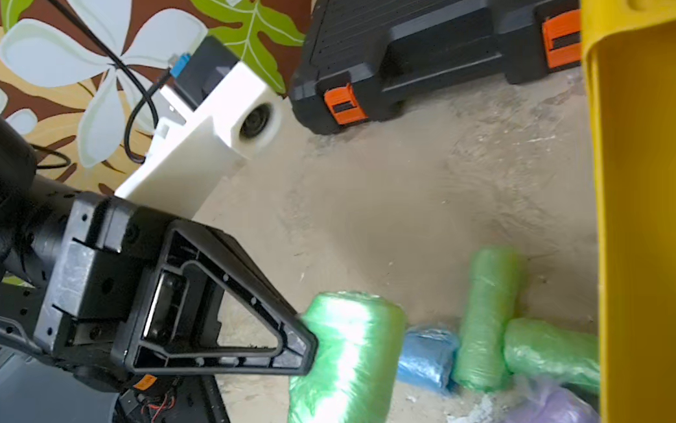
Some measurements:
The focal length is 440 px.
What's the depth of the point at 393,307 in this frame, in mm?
180 millimetres.
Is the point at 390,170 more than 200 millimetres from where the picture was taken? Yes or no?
Yes.
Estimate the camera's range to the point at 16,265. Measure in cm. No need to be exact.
21 centimetres.
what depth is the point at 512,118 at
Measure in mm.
464 millimetres.
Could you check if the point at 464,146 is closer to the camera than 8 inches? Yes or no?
No.
